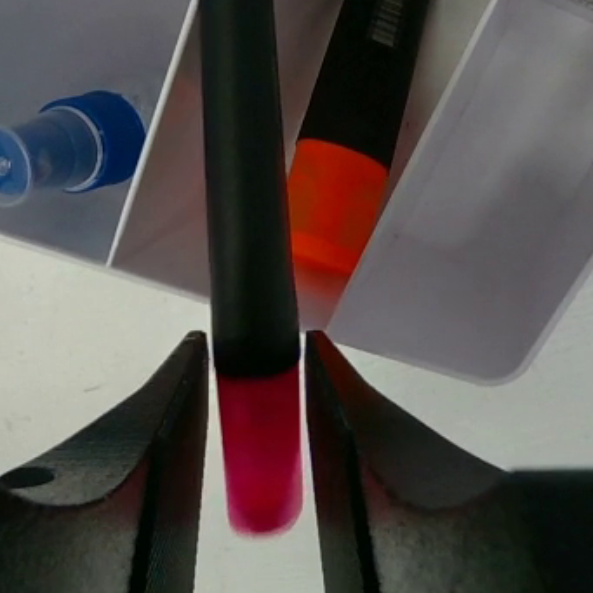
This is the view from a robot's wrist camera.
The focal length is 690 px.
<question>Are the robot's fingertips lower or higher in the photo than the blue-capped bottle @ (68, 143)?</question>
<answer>Lower</answer>
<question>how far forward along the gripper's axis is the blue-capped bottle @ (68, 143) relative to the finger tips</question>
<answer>About 28 millimeters</answer>
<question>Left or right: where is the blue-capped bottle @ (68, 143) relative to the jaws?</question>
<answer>Left</answer>
